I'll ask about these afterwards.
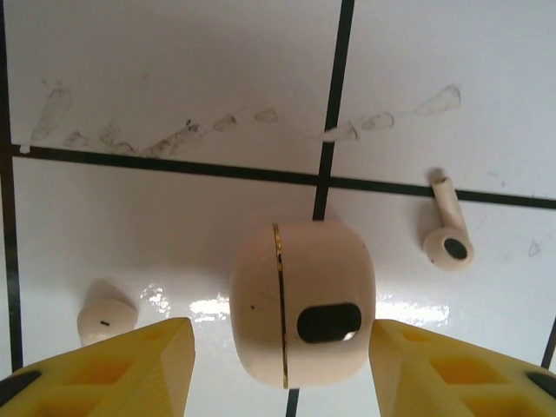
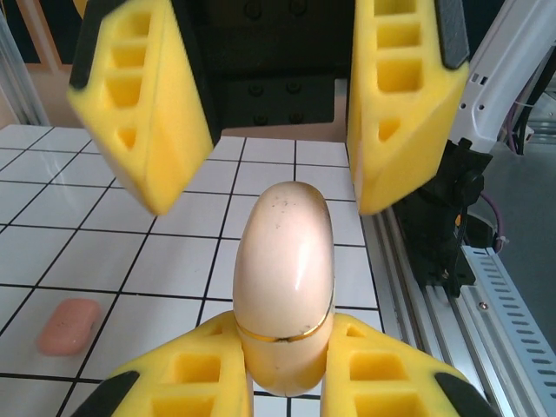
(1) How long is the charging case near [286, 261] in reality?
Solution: 5.0 centimeters
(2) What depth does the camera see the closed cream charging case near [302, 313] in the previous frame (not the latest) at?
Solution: 9.6 centimeters
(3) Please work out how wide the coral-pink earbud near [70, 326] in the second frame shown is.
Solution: 4.6 centimeters
